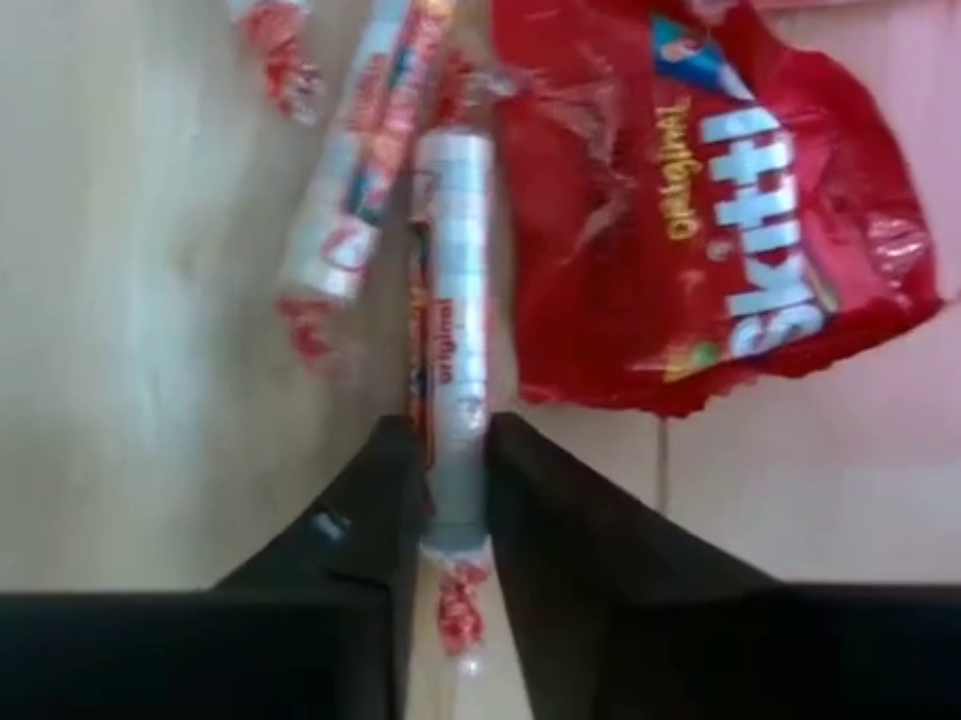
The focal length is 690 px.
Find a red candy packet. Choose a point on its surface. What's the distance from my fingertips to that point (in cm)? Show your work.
Where the fingertips would meet: pixel (467, 453), depth ~ 10.9 cm
Red candy packet: pixel (725, 243), depth ~ 9.0 cm
Forward = object depth - fingertip depth = 9.0 - 10.9 = -1.9 cm
Right of the fingertips ~ 3.2 cm
Down from the fingertips ~ -3.1 cm
Distance = sqrt(forward**2 + right**2 + down**2) = sqrt((-1.9)**2 + 3.2**2 + (-3.1)**2) = 4.8 cm
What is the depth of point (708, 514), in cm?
11.5
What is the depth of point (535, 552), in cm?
8.2
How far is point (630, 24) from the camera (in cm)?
8.5
